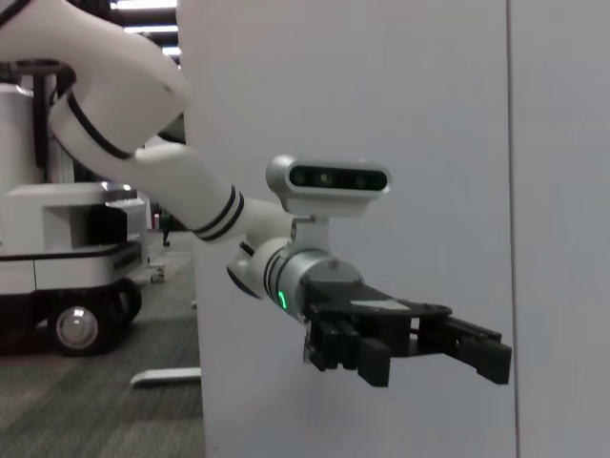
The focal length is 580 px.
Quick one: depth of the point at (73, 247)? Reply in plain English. Seen from the camera, the point at (73, 247) lies at a depth of 222.0 cm.
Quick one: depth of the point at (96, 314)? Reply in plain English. Seen from the camera, the point at (96, 314) lies at a depth of 229.4 cm.
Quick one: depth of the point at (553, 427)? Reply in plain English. Seen from the camera, the point at (553, 427) lies at a depth of 81.6 cm.
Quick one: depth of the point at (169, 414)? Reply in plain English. Seen from the camera, the point at (169, 414) lies at a depth of 175.4 cm.
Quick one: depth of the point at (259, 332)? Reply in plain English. Seen from the camera, the point at (259, 332) lies at a depth of 80.7 cm.
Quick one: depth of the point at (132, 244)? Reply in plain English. Seen from the camera, the point at (132, 244) lies at a depth of 254.5 cm.
